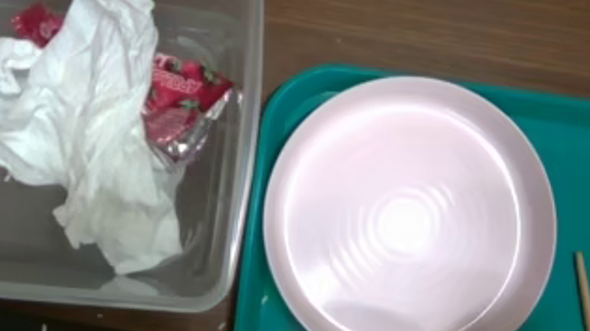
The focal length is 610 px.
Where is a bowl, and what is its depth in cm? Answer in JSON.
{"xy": [409, 230], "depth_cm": 39.7}
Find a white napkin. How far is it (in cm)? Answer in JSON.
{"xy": [38, 107], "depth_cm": 34.7}
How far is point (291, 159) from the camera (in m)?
0.382
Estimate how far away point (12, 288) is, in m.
0.347
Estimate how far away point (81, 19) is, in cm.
33.6
